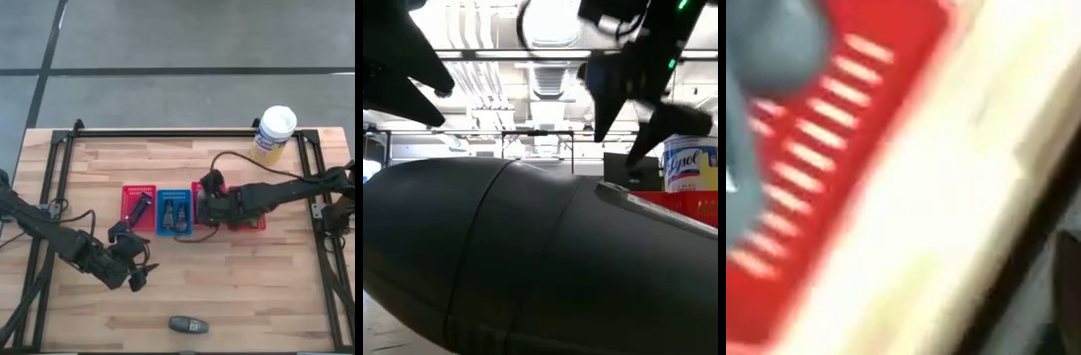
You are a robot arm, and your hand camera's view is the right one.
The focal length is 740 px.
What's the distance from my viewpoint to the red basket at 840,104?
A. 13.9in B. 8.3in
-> B
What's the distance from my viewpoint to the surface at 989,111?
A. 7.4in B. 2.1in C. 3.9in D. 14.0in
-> D
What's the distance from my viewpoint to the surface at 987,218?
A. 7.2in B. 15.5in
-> B
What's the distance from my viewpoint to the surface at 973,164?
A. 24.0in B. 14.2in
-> B
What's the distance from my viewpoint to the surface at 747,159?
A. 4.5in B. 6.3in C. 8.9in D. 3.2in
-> B
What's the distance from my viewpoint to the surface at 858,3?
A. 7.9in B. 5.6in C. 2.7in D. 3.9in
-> A
